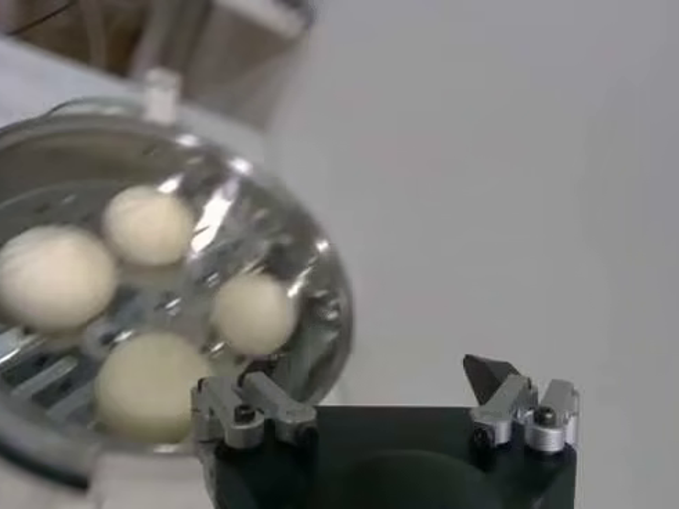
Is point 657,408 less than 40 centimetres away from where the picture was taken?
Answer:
yes
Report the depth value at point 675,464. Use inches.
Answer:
11.7 inches
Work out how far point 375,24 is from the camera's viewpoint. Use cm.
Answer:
72.2 centimetres
